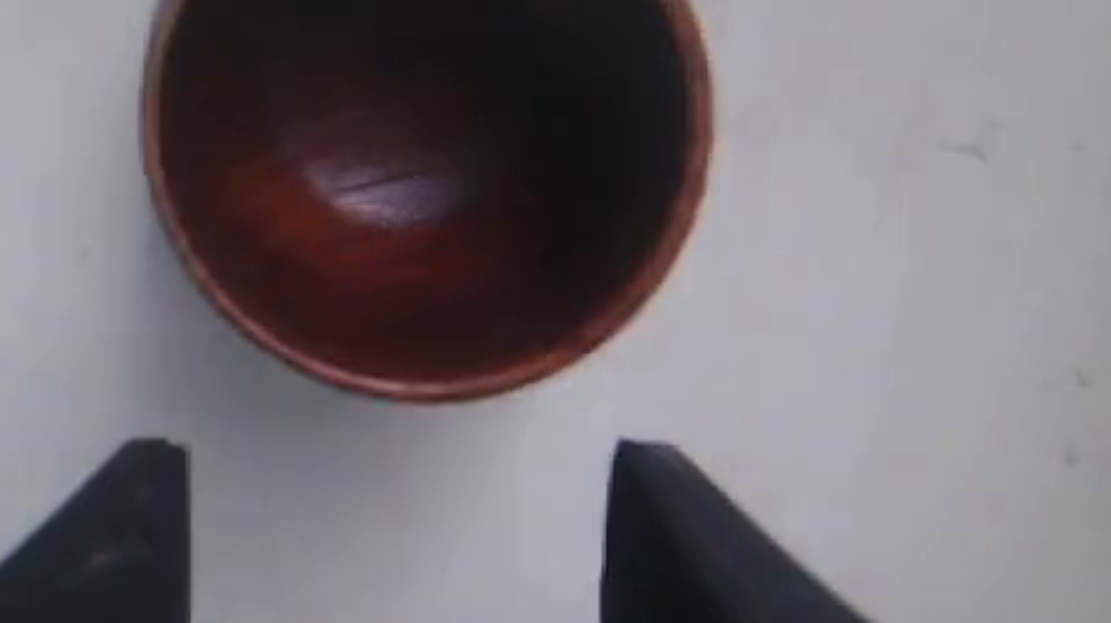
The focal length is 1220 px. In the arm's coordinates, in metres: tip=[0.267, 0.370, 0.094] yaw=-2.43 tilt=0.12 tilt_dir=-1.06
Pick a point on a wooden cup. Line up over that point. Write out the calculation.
Wooden cup: at (426, 117)
Spot straight below the gripper: (394, 389)
Gap right in the image ~ 0.006 m
Gap up in the image ~ 0.025 m
Image right, in the arm's axes = (cos(yaw), sin(yaw)) = (cos(-2.43), sin(-2.43)) = (-0.757, -0.653)
Image up, in the arm's axes = (-sin(yaw), cos(yaw)) = (0.653, -0.757)
Move = gap right * image right + gap up * image up = 0.006 * (-0.757, -0.653) + 0.025 * (0.653, -0.757) = (0.012, -0.023) m
Target = tip + move = (0.267, 0.370) + (0.012, -0.023) = (0.279, 0.347) m
Length of the move = sqrt(0.012**2 + (-0.023)**2) = 0.026 m
Lined up to begin with (within 0.02 m)? 0.026 >= 0.02, so no
